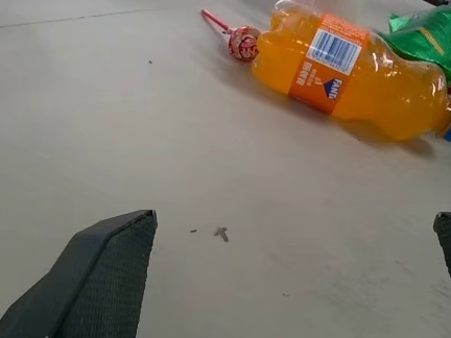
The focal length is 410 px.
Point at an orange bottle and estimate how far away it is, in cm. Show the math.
Pixel: (332, 65)
Edges: (349, 119), (384, 42)
Size in the image = √((384 - 349)² + (119 - 42)²) = 85 px
Real size ≈ 5.0 cm
Distance from the camera = focal length × real size / size in the image = 410 × 5.0 / 85 = 24.1 cm
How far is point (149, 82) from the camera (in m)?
0.224
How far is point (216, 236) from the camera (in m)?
0.157
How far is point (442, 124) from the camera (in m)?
0.253
